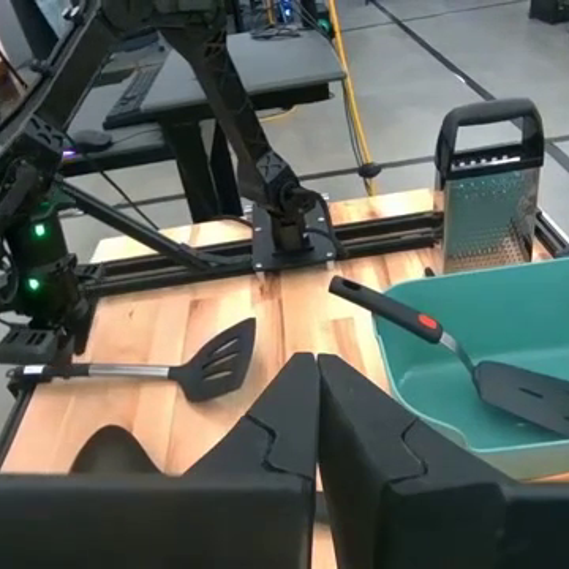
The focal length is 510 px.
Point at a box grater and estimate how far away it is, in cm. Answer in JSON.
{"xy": [487, 176], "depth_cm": 58.6}
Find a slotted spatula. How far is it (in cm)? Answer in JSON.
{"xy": [209, 376], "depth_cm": 61.0}
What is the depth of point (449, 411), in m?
0.538
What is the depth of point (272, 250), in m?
0.799
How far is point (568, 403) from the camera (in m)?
0.500
